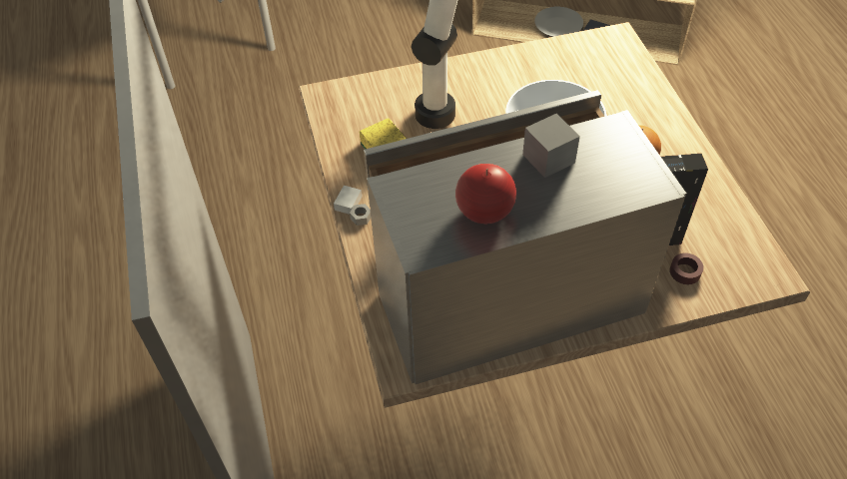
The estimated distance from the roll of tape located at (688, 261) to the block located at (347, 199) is 0.58m.
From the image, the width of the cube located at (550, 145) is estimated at 0.07m.
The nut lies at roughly 1.46m from the camera.
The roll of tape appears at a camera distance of 1.38m.
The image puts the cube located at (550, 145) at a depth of 1.11m.
